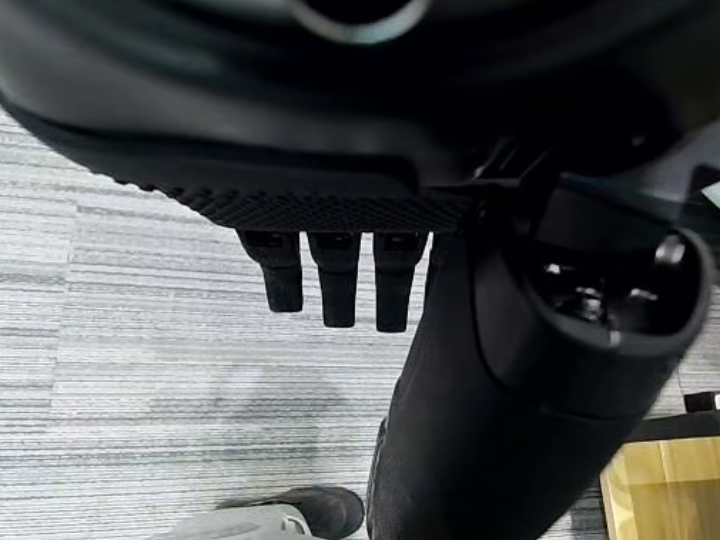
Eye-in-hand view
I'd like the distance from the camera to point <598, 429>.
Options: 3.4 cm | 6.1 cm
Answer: 6.1 cm
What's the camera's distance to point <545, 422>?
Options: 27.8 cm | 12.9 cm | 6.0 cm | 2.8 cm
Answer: 6.0 cm
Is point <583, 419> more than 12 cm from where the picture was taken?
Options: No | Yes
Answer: No
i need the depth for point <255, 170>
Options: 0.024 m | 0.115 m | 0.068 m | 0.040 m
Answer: 0.068 m
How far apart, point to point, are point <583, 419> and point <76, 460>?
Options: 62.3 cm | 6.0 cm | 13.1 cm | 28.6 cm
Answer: 62.3 cm
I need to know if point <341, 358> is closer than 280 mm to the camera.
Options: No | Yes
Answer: No
